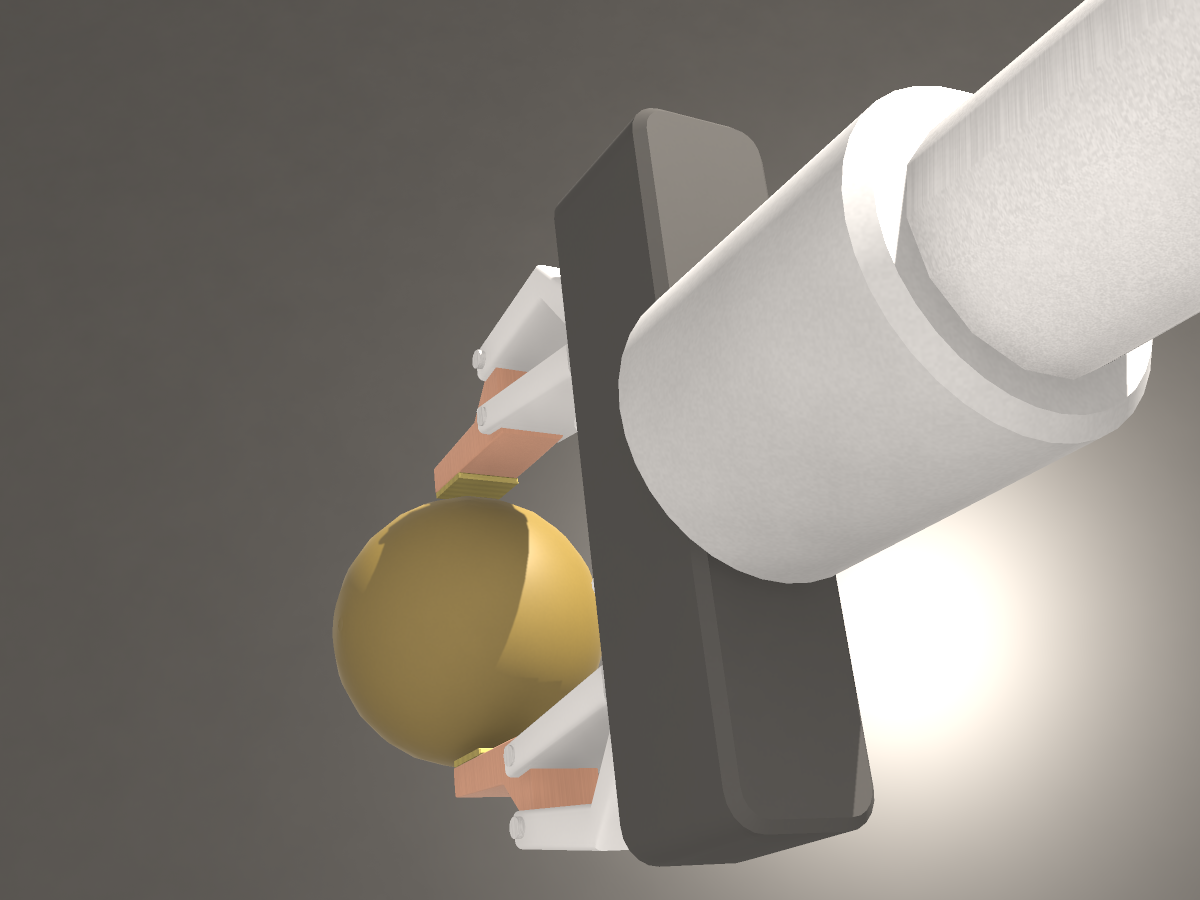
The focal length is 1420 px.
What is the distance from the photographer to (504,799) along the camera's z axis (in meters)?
1.414

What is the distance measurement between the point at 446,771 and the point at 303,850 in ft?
0.514

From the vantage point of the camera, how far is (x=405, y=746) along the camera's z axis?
0.338m

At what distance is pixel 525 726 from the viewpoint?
0.332 metres

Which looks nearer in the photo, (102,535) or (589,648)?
(589,648)

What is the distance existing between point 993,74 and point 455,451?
5.718ft

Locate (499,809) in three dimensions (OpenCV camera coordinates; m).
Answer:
(-0.100, 0.356, 1.409)

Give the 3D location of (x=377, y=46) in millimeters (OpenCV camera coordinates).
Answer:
(-306, -555, 1959)

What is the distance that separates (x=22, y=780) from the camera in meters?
1.429

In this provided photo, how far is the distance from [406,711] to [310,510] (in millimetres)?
1288

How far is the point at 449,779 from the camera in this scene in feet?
4.677

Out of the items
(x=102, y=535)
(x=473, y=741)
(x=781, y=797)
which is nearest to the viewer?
(x=781, y=797)

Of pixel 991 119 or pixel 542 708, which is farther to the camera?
pixel 542 708

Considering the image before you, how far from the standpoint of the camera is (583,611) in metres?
0.339

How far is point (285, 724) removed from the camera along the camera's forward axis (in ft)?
4.779

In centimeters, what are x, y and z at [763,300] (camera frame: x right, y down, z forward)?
(2.4, -2.2, 20.7)

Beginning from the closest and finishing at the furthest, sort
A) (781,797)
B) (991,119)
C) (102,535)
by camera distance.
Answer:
(991,119)
(781,797)
(102,535)

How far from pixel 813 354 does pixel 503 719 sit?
0.518 feet

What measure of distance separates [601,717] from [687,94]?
1.717 meters

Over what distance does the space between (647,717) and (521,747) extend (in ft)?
0.191

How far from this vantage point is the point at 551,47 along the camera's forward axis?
1.955 metres

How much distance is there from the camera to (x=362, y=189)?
5.990ft

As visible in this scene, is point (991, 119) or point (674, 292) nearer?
point (991, 119)
